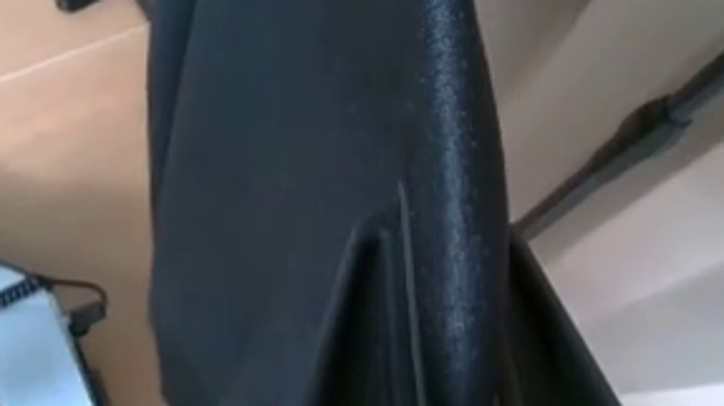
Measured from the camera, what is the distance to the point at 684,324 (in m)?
0.993

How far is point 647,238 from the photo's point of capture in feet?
3.336

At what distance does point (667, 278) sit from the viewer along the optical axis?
1.012m

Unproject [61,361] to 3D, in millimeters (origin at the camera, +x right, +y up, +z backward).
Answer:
(-345, -184, -921)

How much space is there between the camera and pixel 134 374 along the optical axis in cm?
116.3

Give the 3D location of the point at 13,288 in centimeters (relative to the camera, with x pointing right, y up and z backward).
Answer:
(-40.0, -10.0, -92.7)

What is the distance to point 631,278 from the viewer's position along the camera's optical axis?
108.5 centimetres

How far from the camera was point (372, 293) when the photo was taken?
0.366 feet

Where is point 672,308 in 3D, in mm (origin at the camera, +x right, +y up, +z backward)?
(393, -135, -1016)

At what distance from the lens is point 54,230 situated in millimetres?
1201

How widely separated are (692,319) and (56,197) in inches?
35.62

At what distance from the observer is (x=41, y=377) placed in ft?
2.988

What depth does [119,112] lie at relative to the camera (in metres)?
1.279
